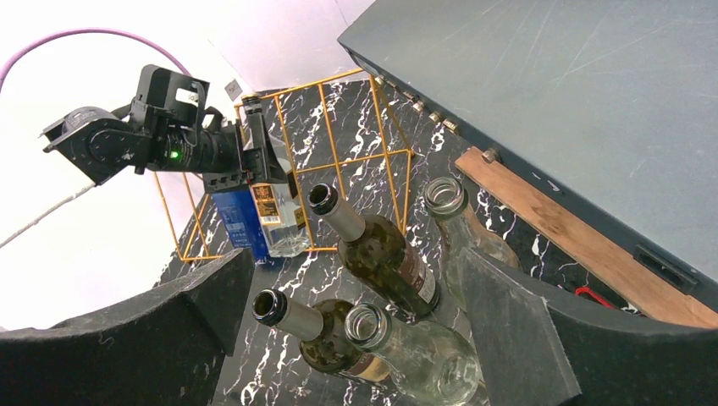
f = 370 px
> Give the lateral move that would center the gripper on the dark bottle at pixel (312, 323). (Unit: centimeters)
Left: 3.9cm.
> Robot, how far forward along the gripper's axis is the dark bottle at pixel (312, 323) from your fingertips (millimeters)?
49mm.
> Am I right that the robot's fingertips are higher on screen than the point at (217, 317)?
Yes.
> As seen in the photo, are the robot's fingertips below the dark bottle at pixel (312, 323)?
No.
